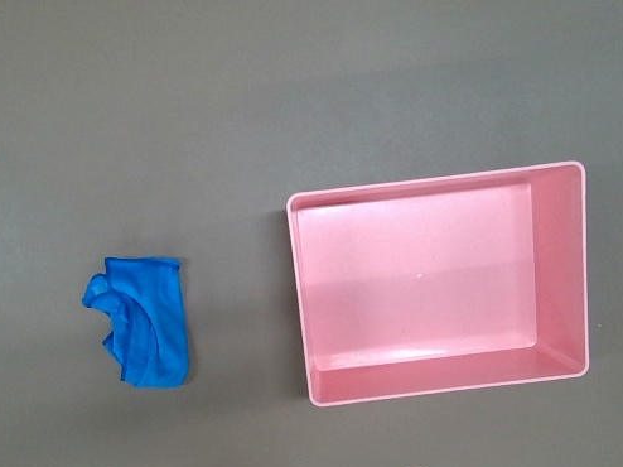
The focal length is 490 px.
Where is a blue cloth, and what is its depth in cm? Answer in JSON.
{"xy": [139, 293], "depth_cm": 61.5}
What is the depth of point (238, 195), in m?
0.618
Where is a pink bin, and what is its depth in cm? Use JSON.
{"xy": [444, 283], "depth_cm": 63.1}
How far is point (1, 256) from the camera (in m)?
0.635
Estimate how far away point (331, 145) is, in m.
0.605
